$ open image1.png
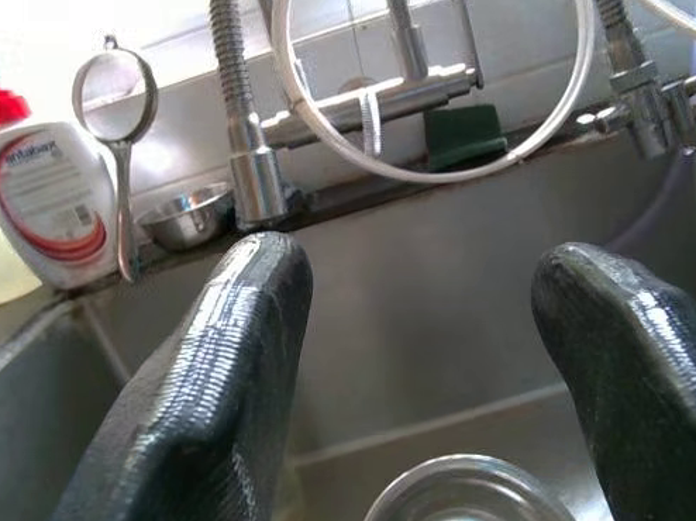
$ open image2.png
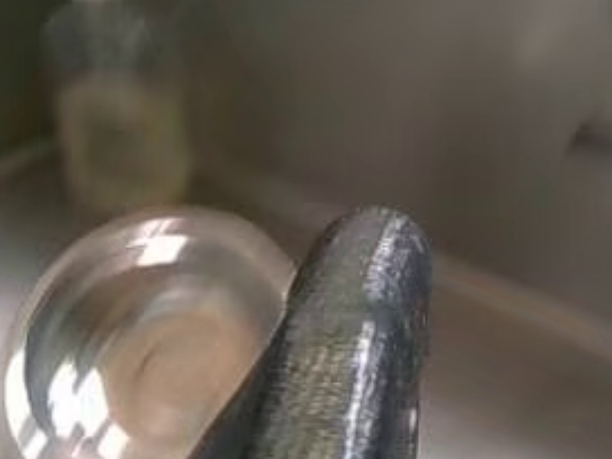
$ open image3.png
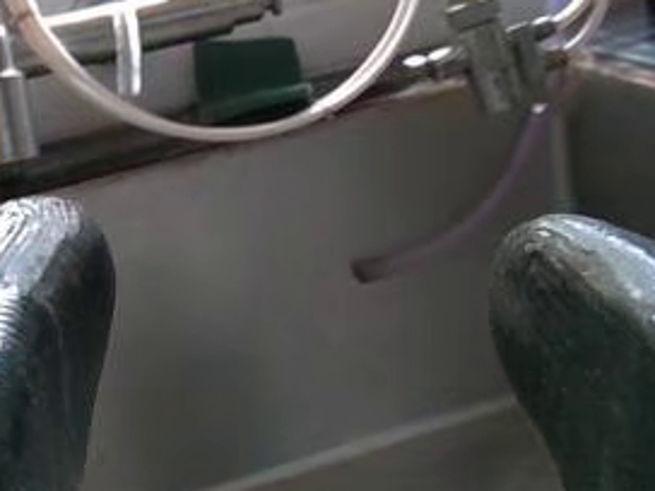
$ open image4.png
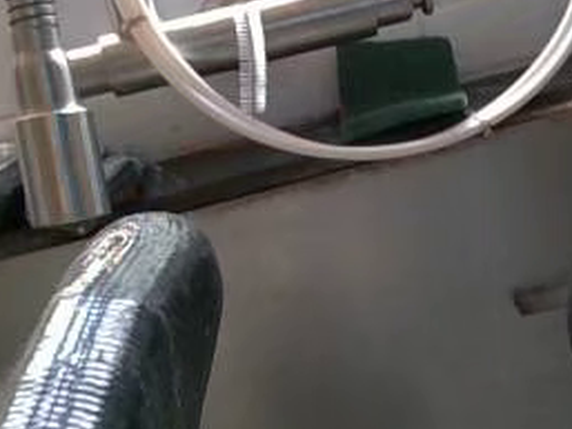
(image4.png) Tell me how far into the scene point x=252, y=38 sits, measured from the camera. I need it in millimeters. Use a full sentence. Measured from the camera, point x=252, y=38 is 406 millimeters away.
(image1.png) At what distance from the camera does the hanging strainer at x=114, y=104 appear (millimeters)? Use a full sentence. In camera coordinates, the hanging strainer at x=114, y=104 has a depth of 476 millimeters.
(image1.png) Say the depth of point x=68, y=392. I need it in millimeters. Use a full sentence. The camera sees point x=68, y=392 at a depth of 445 millimeters.
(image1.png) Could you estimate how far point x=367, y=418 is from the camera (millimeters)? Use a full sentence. The range from the camera to point x=367, y=418 is 527 millimeters.
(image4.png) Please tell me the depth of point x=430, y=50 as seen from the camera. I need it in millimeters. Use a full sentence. Point x=430, y=50 lies at roughly 478 millimeters from the camera.
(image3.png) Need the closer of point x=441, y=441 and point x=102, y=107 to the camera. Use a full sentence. Measured from the camera, the closer of point x=441, y=441 and point x=102, y=107 is point x=102, y=107.
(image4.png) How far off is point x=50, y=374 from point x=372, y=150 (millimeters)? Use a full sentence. From point x=372, y=150 to point x=50, y=374 it is 367 millimeters.
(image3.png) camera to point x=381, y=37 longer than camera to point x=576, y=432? yes
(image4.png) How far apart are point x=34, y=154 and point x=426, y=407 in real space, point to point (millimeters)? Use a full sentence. Measured in 3D, the distance from point x=34, y=154 to point x=426, y=407 is 304 millimeters.
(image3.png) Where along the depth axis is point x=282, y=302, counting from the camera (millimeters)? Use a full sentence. The range from the camera to point x=282, y=302 is 589 millimeters.
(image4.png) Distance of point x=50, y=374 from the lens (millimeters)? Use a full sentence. The z-distance from the camera to point x=50, y=374 is 66 millimeters.
